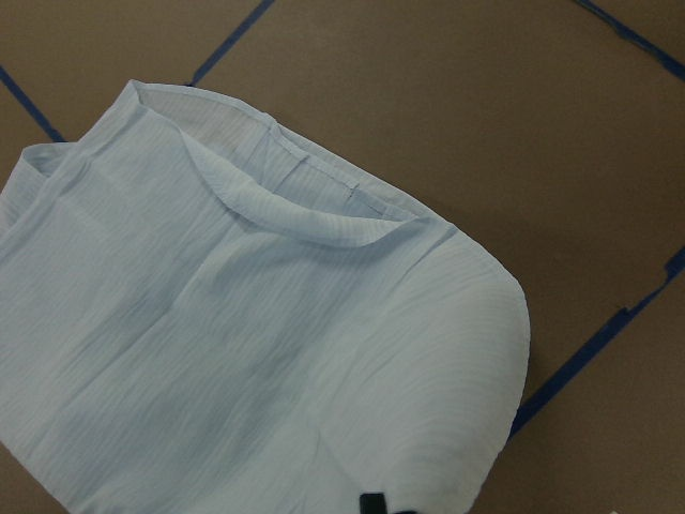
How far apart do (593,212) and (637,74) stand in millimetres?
114

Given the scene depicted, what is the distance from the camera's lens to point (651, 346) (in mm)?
337

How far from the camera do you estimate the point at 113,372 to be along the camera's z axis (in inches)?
16.26

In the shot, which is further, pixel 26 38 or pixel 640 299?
pixel 26 38

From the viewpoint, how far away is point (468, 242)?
1.190 feet

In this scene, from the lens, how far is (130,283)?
1.412 feet

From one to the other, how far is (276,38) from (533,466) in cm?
41.1

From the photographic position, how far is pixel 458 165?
392 mm

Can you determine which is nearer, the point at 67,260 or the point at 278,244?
the point at 278,244

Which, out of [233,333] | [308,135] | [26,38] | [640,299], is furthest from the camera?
[26,38]

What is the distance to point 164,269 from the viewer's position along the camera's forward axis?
0.426 meters

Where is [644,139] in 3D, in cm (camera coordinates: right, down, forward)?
(22.2, -8.5, 36.4)

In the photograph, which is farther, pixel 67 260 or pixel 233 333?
pixel 67 260

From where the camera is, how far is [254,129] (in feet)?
1.434

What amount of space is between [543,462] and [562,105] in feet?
0.865

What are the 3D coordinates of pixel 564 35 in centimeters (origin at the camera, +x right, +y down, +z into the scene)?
(17.6, -17.5, 39.3)

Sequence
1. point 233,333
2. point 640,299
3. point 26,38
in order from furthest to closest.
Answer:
point 26,38, point 233,333, point 640,299

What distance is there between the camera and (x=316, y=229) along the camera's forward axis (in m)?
0.395

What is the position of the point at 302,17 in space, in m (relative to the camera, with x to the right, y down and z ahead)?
(-0.038, -0.218, 0.453)

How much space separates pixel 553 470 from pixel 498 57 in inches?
12.42

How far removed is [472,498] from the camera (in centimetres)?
26.3

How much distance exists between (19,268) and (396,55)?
392 millimetres

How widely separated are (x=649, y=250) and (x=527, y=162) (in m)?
0.106
